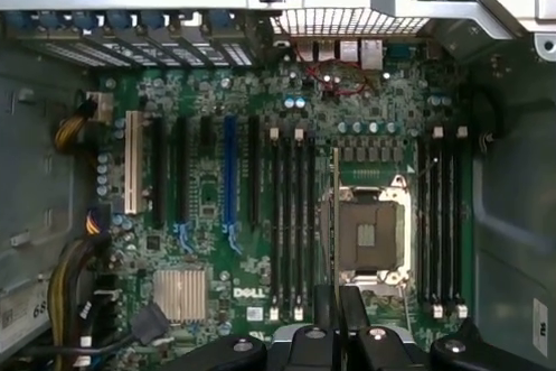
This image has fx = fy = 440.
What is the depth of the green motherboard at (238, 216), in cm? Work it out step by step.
Actual span ~ 30.5 cm
Opposite edges: (111, 228), (470, 196)
Span in the image = sqrt((470 - 111)**2 + (228 - 196)**2) = 360 px
Distance = focal length * actual span / span in the image = 440 * 30.5 / 360 = 37.3 cm
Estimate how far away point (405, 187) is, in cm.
37.8
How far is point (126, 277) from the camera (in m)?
0.38
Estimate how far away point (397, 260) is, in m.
0.38
